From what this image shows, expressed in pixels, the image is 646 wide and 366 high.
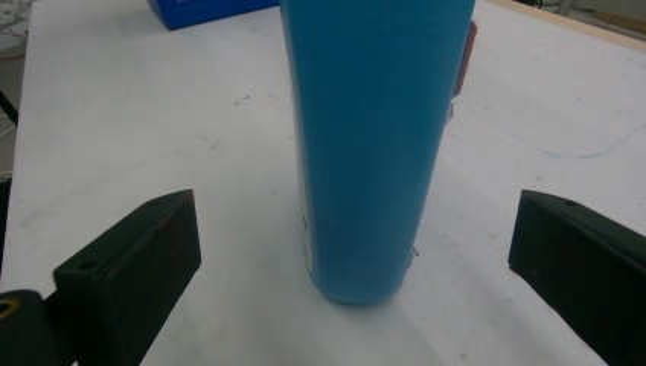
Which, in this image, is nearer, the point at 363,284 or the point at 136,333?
the point at 136,333

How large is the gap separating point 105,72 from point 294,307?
1.289 ft

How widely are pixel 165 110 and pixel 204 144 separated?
3.20 inches

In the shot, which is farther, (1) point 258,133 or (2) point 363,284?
(1) point 258,133

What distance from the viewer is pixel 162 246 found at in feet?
0.247

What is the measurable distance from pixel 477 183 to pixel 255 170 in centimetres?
16.5

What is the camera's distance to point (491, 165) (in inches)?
9.71

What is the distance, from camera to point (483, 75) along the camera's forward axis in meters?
0.339

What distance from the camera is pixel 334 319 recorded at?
0.568 feet

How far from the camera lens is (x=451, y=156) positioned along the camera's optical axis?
257mm

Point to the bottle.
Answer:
[369, 145]

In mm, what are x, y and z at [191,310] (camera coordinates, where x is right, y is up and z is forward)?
(-72, -70, 181)

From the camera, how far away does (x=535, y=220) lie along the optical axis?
8.4 centimetres

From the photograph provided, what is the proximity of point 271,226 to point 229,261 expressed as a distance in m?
0.035

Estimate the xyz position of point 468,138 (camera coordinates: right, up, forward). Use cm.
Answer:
(11.9, 3.7, 27.1)

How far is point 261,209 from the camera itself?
9.12 inches

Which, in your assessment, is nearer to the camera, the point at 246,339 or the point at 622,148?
the point at 246,339

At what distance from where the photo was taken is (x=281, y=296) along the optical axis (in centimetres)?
18.5
